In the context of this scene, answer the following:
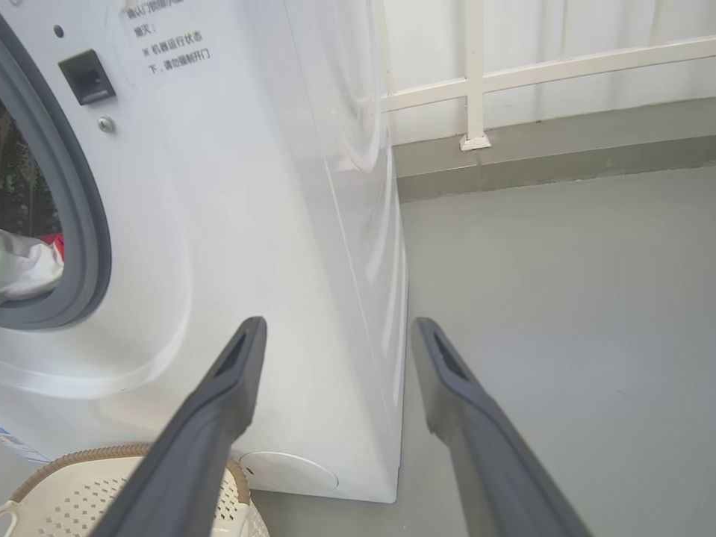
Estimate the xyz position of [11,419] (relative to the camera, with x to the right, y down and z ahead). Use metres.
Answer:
(-0.405, 0.178, 0.384)

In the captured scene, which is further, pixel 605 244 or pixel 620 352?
pixel 605 244

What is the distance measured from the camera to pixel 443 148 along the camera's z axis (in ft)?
3.179

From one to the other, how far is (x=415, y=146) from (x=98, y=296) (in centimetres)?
89.2

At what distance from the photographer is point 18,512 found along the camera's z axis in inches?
12.98

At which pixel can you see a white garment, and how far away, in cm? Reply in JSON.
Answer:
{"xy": [10, 264], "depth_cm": 29.8}

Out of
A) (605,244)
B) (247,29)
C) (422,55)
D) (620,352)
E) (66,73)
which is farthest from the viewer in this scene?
(422,55)

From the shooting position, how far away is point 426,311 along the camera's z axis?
64.1 centimetres

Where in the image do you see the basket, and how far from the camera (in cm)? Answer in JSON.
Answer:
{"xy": [95, 493], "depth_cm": 36.9}

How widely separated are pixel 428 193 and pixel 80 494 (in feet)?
2.836

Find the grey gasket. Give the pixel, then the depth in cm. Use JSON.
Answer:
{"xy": [88, 225], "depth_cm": 21.1}

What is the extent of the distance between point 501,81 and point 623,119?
0.346 metres

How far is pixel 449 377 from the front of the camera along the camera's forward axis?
7.9cm

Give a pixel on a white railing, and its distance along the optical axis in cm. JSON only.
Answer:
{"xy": [476, 75], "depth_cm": 83.6}

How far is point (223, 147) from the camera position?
15.5cm

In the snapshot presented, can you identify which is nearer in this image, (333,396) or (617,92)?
(333,396)

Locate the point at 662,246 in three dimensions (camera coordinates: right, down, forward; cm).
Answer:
(53.3, -3.9, 67.5)

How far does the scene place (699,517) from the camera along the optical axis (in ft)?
1.149

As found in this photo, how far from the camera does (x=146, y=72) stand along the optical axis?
140mm

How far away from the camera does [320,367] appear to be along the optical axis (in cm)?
23.8

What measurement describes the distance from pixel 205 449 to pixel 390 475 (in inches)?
12.57
